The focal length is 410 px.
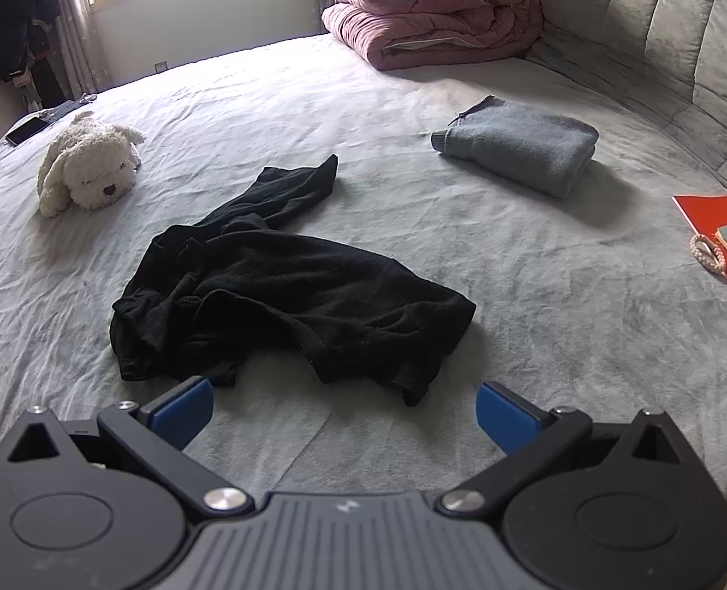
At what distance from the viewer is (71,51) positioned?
1.67m

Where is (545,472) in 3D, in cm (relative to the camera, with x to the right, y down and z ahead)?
(3.5, 3.4, 6.7)

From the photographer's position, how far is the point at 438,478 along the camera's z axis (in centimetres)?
24.2

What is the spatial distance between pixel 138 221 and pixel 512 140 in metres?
0.51

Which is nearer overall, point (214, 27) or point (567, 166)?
point (567, 166)

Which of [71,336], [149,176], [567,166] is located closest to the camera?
[71,336]

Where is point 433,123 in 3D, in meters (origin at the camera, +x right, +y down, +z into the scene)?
(0.117, -0.279, 0.615)

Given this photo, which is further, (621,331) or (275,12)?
(275,12)

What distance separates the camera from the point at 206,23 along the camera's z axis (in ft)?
6.38

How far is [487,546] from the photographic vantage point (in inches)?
1.85

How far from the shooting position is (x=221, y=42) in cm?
205.7

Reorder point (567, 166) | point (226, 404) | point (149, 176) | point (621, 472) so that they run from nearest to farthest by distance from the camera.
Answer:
point (621, 472), point (226, 404), point (567, 166), point (149, 176)

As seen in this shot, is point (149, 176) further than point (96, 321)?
Yes

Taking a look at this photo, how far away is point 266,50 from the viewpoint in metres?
1.24

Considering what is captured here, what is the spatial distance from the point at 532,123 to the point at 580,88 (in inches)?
15.37

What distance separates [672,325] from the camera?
299 mm

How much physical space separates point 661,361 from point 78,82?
292.4 cm

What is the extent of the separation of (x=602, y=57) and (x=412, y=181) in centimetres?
65.7

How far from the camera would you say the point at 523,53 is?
90.8 centimetres

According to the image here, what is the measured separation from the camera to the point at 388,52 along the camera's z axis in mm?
866

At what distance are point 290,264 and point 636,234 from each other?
38.9 centimetres

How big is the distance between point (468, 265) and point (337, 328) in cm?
15.0

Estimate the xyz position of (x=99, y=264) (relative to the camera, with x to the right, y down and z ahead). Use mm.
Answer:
(-329, -36, 429)
